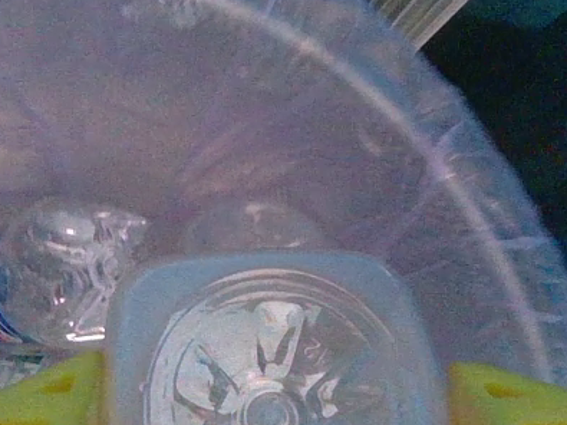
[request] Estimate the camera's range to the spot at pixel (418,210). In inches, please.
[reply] 7.0 in.
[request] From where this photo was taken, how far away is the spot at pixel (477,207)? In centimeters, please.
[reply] 16.5 cm.
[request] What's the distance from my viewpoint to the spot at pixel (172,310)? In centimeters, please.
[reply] 8.9 cm.
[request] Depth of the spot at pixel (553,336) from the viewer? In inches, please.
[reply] 6.1 in.
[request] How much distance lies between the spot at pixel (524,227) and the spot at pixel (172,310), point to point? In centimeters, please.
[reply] 11.4 cm.
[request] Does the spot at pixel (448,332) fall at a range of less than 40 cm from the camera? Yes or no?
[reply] Yes.
